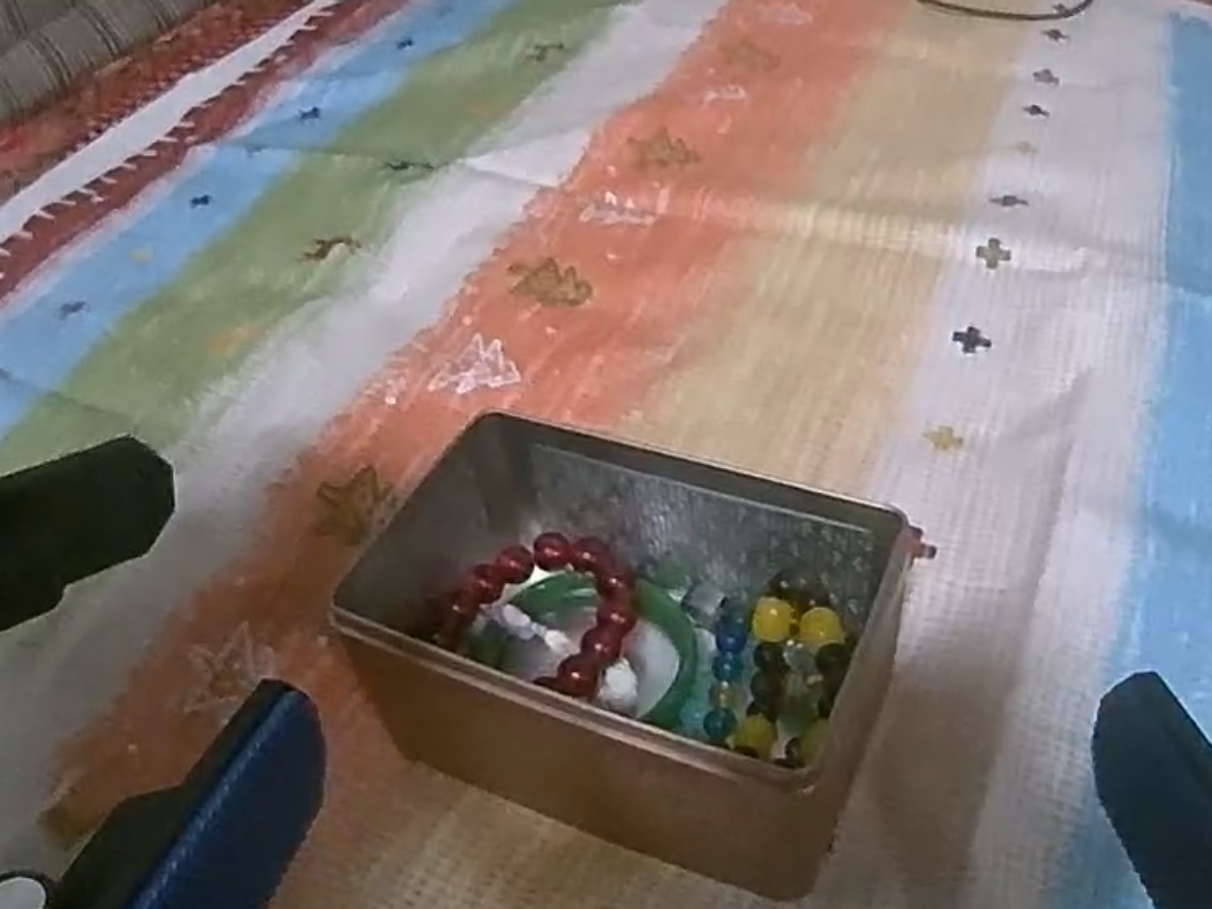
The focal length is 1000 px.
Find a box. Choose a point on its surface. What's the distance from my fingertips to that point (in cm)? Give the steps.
Where the fingertips would meet: pixel (733, 701), depth ≈ 12.9 cm
Box: pixel (687, 802), depth ≈ 23.6 cm
Forward = object depth - fingertip depth = 23.6 - 12.9 = 10.7 cm
Right of the fingertips ≈ -1.0 cm
Down from the fingertips ≈ 5.7 cm
Straight-line distance = sqrt(forward^2 + right^2 + down^2) = sqrt(10.7^2 + (-1.0)^2 + 5.7^2) = 12.2 cm
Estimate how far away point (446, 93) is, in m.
0.628
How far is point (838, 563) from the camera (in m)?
0.293
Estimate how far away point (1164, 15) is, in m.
0.685
